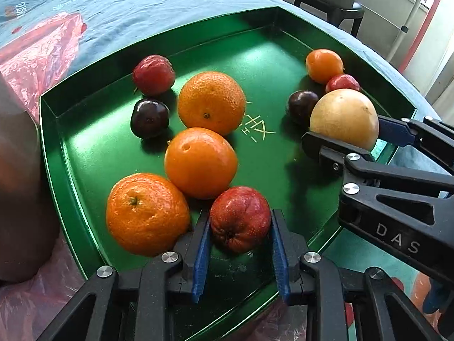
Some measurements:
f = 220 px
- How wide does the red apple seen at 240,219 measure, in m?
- 0.031 m
